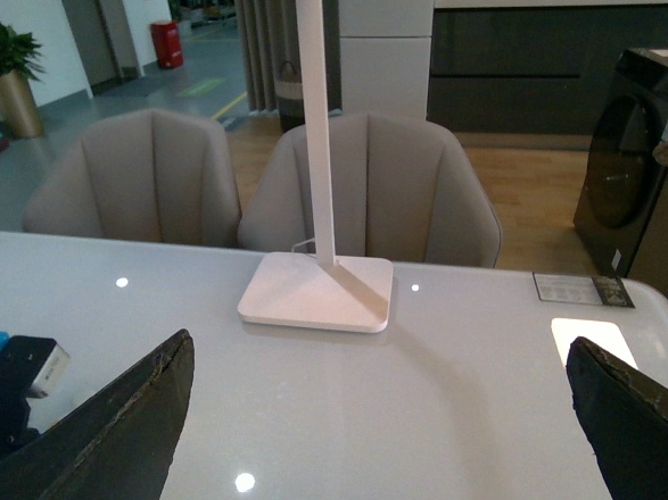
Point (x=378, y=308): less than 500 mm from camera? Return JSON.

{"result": false}

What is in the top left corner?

It is a green plant in a gold-coloured pot.

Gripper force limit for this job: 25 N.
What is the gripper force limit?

The gripper force limit is 25 N.

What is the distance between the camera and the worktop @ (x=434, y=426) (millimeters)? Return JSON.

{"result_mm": 516}

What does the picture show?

A glossy white table with a white stand on it and two padded grey chairs behind it, in a room with a wooden floor and dark cabinets.

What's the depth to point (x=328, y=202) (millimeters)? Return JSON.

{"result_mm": 669}

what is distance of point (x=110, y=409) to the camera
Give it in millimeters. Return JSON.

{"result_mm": 74}

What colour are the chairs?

Grey-beige

